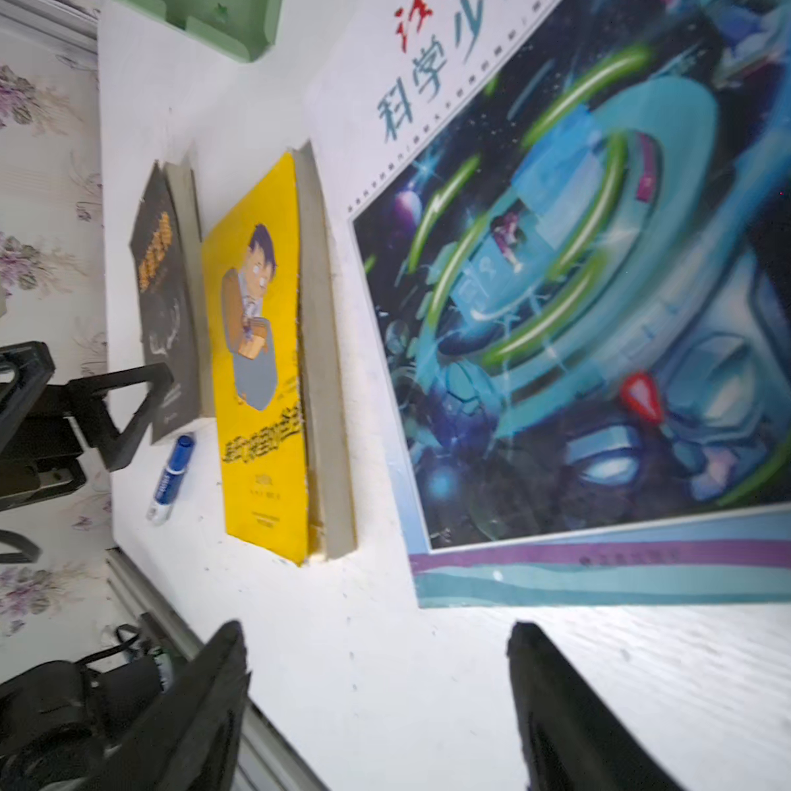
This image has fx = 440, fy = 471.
> Suppose the right side of the image were blacked out. Would the yellow cartoon-man book at (263, 357) be hidden?
No.
> If you traced a finger across the picture starting from its right side, would it hit the white-blue swirl book at (655, 295) after the yellow cartoon-man book at (263, 357)?
No.
> If you read the photo like a line of English text, does the white-blue swirl book at (655, 295) come after or before the middle?
After.
> If the camera faces along -z, as in OpenGL, which would have the smaller z coordinate, the white-blue swirl book at (655, 295) or the black book at (165, 302)?
The black book.
> Sorting items by how far they are from the camera, farthest first, does the white-blue swirl book at (655, 295) come after the yellow cartoon-man book at (263, 357)?
Yes.
